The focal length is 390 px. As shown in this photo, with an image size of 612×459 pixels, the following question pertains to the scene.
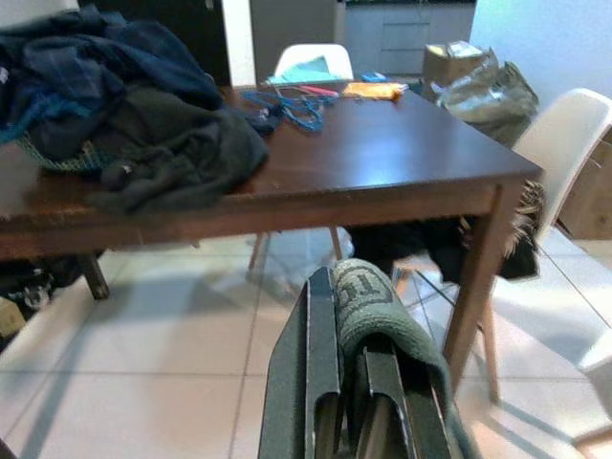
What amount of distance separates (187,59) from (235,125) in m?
0.13

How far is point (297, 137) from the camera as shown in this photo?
70.9 cm

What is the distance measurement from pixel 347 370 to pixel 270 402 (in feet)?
0.05

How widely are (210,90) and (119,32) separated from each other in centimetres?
14.5

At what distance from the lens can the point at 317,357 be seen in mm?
70

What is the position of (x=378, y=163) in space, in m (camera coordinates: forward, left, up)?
(0.596, -0.106, 0.100)

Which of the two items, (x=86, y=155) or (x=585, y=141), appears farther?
(x=585, y=141)

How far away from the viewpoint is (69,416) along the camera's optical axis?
3.261 feet

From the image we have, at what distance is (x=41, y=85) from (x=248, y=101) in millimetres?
492

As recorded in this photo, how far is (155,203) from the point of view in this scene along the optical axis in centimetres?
48.5

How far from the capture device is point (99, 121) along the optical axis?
49.9 centimetres

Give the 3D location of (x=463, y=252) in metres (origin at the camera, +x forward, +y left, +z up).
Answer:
(0.783, -0.310, -0.047)

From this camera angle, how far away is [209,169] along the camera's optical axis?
0.52 meters

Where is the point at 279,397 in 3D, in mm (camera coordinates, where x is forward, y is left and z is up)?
(67, 5, -29)

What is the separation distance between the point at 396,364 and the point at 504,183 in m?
0.56

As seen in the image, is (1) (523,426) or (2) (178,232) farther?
(1) (523,426)

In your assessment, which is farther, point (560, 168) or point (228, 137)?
point (560, 168)

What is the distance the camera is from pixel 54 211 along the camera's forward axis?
47.9 cm

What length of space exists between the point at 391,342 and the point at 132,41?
59.4cm

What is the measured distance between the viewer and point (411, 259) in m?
0.86

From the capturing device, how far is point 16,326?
3.942ft
